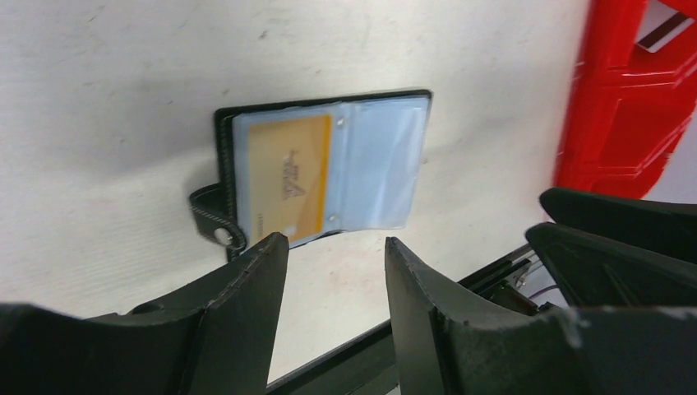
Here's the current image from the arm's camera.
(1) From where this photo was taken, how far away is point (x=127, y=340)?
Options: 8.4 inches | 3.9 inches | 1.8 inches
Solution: 1.8 inches
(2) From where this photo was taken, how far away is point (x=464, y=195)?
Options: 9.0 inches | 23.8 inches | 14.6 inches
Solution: 14.6 inches
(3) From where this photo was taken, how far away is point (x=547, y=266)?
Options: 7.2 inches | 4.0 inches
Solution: 7.2 inches
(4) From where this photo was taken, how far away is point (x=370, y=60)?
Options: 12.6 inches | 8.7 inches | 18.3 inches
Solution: 8.7 inches
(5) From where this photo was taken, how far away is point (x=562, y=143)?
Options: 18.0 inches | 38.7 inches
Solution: 18.0 inches
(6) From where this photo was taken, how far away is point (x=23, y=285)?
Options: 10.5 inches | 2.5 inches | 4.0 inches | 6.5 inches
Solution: 6.5 inches
